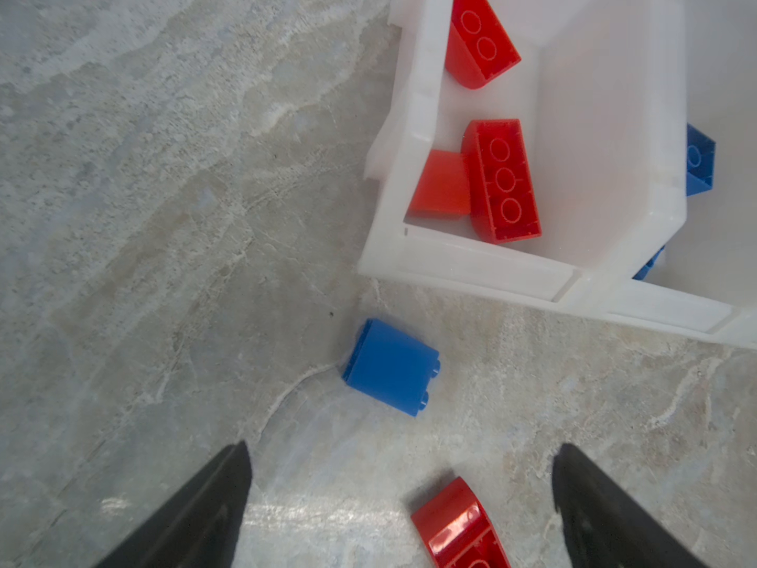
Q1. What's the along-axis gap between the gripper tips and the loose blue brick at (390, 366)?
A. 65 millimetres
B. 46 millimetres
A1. A.

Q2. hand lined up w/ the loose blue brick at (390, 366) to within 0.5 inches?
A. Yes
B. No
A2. B.

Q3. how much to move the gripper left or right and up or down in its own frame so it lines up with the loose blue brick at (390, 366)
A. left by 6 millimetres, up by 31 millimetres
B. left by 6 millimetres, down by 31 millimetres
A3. B.

